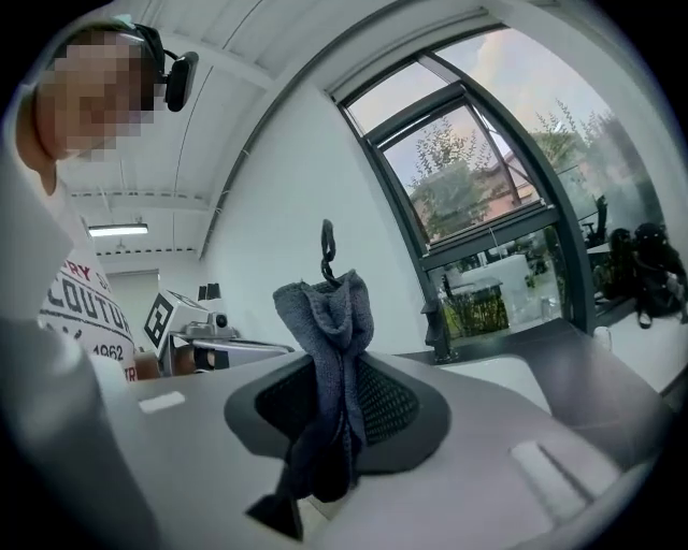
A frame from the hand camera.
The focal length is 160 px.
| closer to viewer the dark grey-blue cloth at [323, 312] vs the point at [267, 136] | the dark grey-blue cloth at [323, 312] |
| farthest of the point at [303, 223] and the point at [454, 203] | the point at [303, 223] |
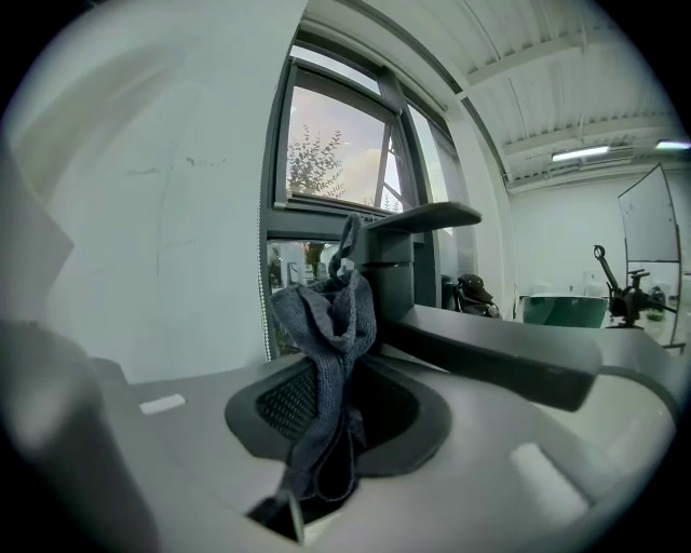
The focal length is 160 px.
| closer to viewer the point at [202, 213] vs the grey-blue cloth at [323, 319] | the grey-blue cloth at [323, 319] |
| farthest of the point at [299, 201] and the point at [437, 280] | the point at [437, 280] |
